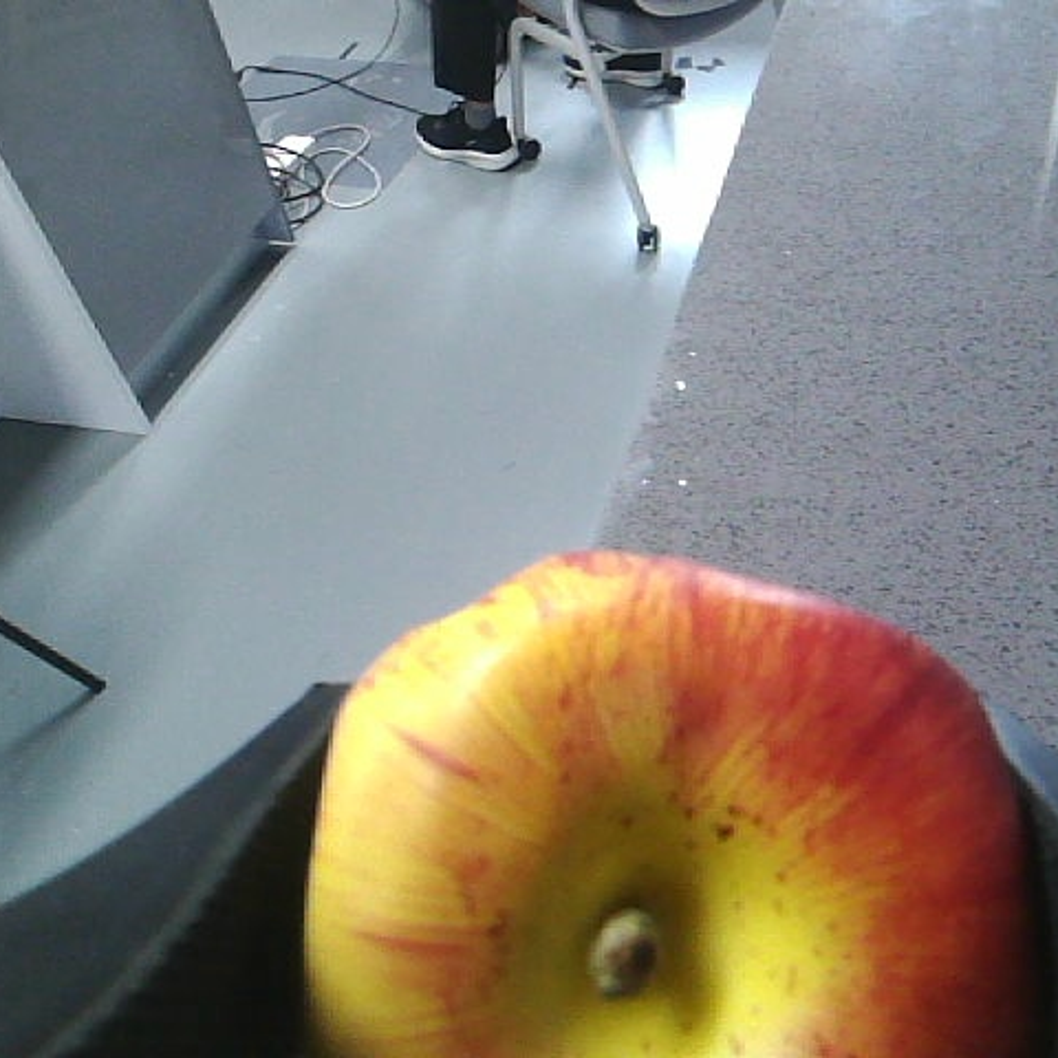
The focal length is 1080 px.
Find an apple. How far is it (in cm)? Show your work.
Position in the image: (671, 814)
Opposite edges: (318, 804), (1017, 804)
Apparent size = 1017 − 318 = 699 px
True size ≈ 5.9 cm
Distance from the camera = focal length × true size / apparent size = 1080 × 5.9 / 699 = 9.1 cm
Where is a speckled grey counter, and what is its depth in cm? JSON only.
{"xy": [1056, 329], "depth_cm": 70.2}
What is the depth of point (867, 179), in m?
0.846
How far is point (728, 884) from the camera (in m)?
0.092
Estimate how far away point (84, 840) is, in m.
1.449
